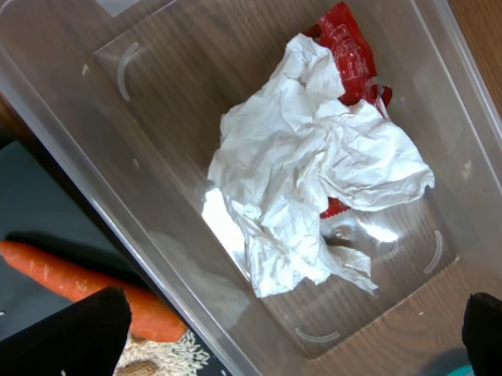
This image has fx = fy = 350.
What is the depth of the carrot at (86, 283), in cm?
22.7
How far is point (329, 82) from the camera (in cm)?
20.6
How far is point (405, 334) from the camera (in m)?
0.313
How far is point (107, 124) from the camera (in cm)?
23.7
